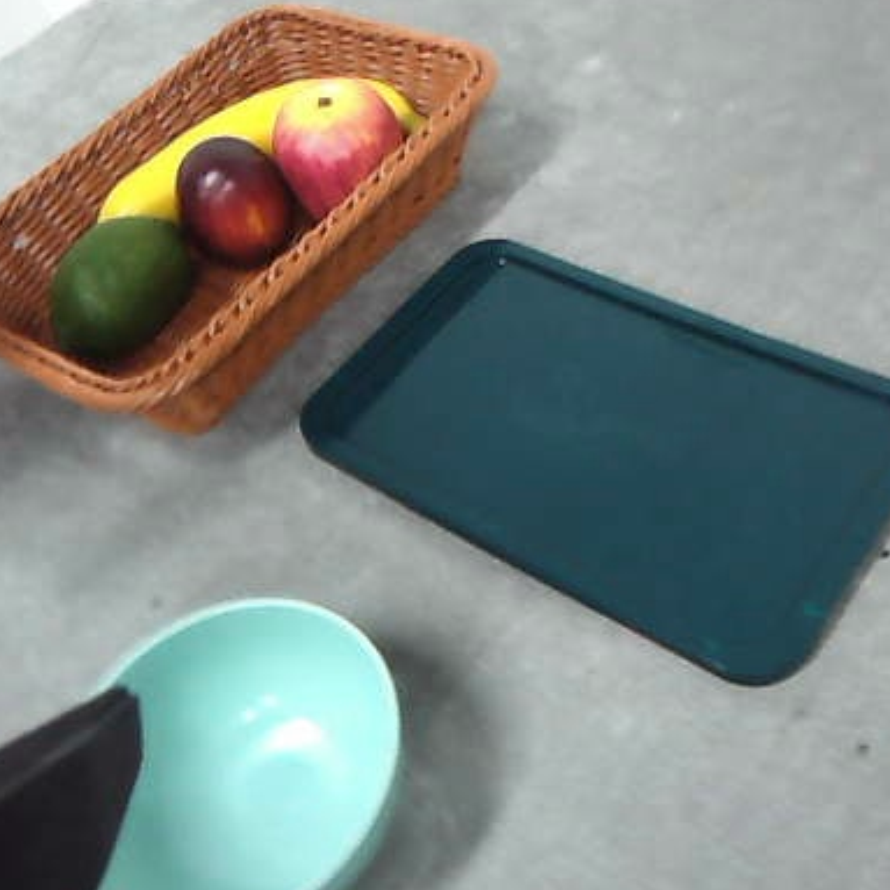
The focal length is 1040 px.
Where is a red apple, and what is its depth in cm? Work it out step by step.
Location: (338, 140)
Edges: (287, 178), (377, 88)
Apparent size = √((377 - 287)² + (178 - 88)²) = 127 px
Physical size ≈ 6.5 cm
Distance = focal length · physical size / apparent size = 1040 · 6.5 / 127 = 53.2 cm
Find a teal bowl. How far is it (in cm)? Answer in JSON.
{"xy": [254, 770], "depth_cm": 40.1}
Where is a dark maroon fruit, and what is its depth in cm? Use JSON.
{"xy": [233, 196], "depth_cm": 53.3}
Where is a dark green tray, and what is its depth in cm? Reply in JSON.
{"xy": [628, 454], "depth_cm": 47.1}
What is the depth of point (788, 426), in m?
0.466
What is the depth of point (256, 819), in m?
0.389
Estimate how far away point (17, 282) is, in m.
0.559
